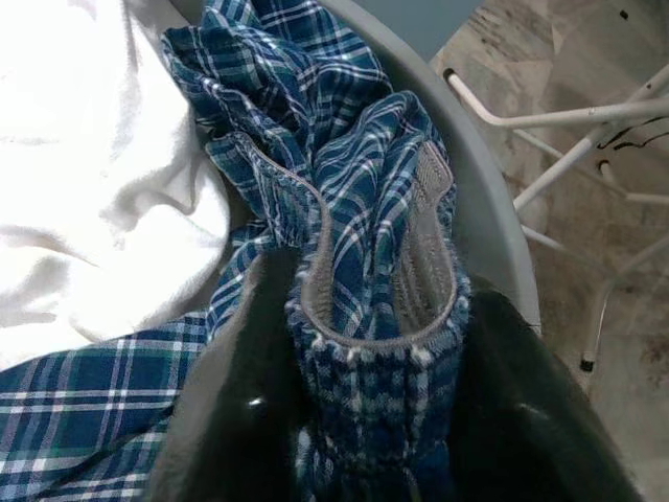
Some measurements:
Along the camera's viewing axis, the plaid garment at (365, 260) is 0.08 m out.
Point (375, 458) appears at a camera distance of 0.06 m.
Of the two, point (399, 252) and point (312, 137), the farther is point (312, 137).
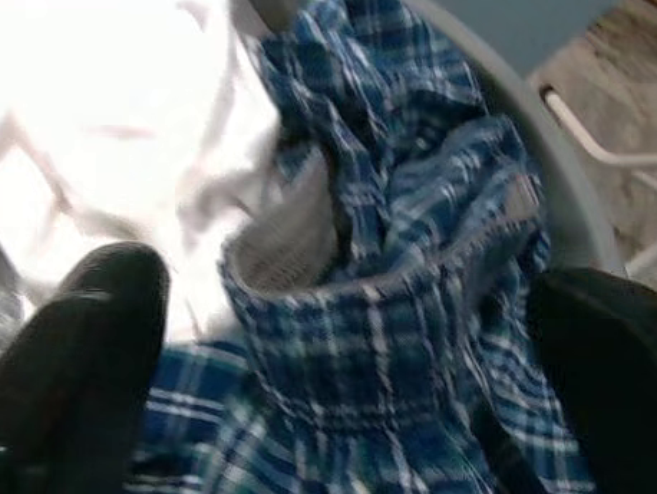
Along the camera's viewing axis, the white cloth at (99, 119) is 0.20 m out.
Point (312, 85) appears at a camera distance of 0.20 m.
Of the two, point (567, 161) and point (148, 394), the farther is point (567, 161).
